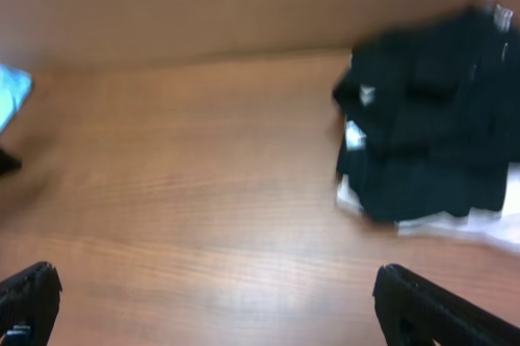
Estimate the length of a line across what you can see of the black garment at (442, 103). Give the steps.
Physical size ≈ 23.8 cm
Edge pixels: (437, 24), (451, 213)
Size in pixels = √((451 − 437)² + (213 − 24)²) = 190 px
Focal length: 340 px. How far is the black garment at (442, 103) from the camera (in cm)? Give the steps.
Depth = focal length × physical size ÷ size in pixels = 340 × 23.8 ÷ 190 = 42.6 cm
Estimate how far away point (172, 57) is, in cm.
69.3
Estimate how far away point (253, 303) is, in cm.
49.2
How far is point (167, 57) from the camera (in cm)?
69.4
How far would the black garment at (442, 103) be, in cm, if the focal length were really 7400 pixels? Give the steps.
Depth = focal length × physical size ÷ size in pixels = 7400 × 23.8 ÷ 190 = 926.9 cm
